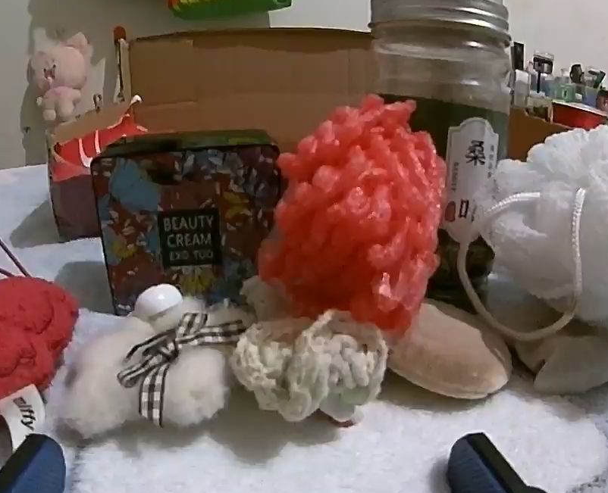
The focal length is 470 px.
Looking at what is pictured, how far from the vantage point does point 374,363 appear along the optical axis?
4.22 inches

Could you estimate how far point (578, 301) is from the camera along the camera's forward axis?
12.5cm

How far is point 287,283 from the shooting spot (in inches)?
4.59

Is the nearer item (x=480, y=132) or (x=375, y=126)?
(x=375, y=126)

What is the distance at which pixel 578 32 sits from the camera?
1375mm

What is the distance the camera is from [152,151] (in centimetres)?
15.7

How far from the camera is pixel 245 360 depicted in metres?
0.10

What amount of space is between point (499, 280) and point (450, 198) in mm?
48

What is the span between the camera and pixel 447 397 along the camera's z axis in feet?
0.43

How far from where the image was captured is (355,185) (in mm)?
108

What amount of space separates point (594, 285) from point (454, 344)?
49 mm

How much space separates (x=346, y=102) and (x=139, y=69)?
0.22m

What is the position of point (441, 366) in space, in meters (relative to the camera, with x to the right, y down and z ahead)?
(0.041, 0.034, 0.129)

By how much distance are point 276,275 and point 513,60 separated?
1.57 metres

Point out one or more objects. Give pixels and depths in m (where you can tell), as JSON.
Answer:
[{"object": "coral foam net", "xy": [356, 213]}, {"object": "beige puff", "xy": [451, 357], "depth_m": 0.132}, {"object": "floral tin", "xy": [186, 220], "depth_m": 0.164}, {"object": "checked bow", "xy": [148, 379], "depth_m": 0.105}, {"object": "open cardboard box", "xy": [246, 76], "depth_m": 0.465}, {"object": "white mesh bath pouf", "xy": [603, 235]}]

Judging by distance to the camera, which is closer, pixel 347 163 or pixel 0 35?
pixel 347 163

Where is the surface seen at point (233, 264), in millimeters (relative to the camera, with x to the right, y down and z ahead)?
(-27, 7, 174)

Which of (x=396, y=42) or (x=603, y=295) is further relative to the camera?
(x=396, y=42)
